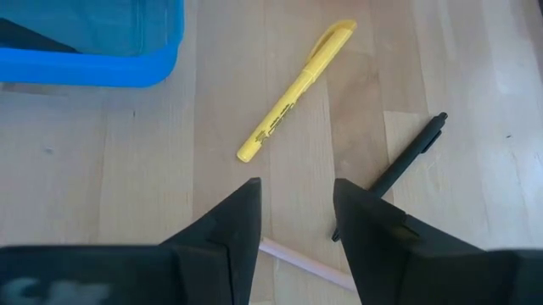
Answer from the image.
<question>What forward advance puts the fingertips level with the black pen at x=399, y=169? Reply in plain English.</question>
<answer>Around 0.085 m forward.</answer>
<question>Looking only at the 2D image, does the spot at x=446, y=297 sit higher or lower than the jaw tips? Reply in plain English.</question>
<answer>The spot at x=446, y=297 is lower in the 2D image.</answer>
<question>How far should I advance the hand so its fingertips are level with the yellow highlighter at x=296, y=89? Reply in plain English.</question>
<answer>0.090 m from the fingertips.</answer>
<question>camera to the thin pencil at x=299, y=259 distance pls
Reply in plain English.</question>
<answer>I'd estimate 0.164 m.</answer>
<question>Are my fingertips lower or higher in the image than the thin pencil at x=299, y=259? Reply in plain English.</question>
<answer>The fingertips are higher in the image.</answer>
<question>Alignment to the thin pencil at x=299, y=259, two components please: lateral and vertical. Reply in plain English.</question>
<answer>Adjust 0.006 m to the right and 0.061 m down.</answer>
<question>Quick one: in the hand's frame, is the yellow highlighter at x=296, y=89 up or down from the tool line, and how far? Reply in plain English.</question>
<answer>Roughly 0.031 m up.</answer>
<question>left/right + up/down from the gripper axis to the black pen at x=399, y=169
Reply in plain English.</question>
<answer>The sideways and vertical offset from the gripper's axis to the black pen at x=399, y=169 is 0.082 m to the right and 0.025 m down.</answer>
